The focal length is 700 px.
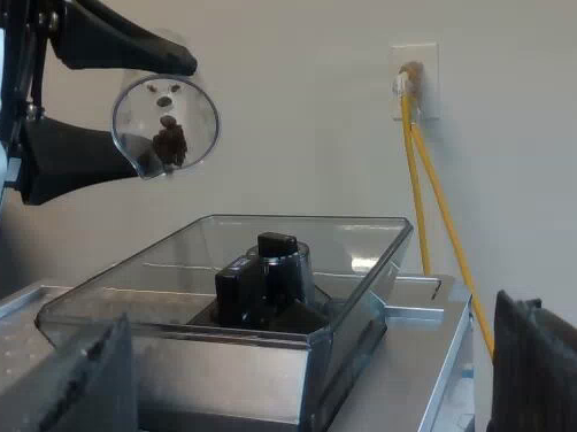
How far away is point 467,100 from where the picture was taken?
1.103 m

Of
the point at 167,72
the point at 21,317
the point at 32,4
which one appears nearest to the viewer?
the point at 32,4

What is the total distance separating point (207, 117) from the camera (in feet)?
1.215

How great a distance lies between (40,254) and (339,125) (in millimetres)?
738

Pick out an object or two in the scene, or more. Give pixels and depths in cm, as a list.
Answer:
- black grinder knob [268, 274]: 37.5 cm

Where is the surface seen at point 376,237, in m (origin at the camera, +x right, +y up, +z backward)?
(0.052, -0.013, -0.414)

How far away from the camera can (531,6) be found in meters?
1.037

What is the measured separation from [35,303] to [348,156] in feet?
2.491

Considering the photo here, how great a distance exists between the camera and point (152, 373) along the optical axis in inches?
12.21

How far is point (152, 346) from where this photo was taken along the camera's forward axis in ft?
1.005

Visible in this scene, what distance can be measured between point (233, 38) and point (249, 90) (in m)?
0.092

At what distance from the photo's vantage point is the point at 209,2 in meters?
1.209

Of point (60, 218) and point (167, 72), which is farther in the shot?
point (60, 218)

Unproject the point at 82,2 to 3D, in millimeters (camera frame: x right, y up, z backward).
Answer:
(-95, 99, -328)

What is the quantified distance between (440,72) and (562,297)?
16.08 inches

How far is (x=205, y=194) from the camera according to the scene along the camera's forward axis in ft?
4.357

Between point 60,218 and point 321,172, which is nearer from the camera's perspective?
point 321,172

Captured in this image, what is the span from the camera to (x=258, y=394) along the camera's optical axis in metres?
0.289
